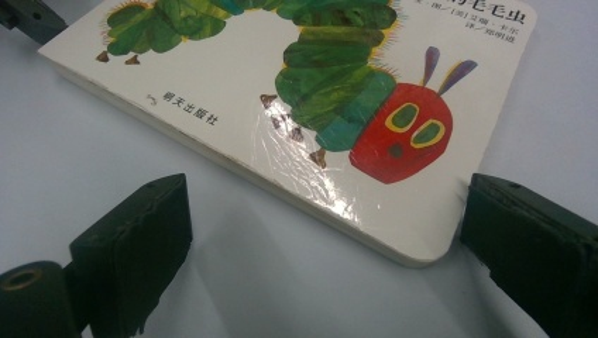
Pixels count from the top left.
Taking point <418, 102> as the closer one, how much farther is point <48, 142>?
Around 0.028 meters, I think.

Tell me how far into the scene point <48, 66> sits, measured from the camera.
Close to 0.149 meters.

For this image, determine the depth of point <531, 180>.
Around 0.104 meters.

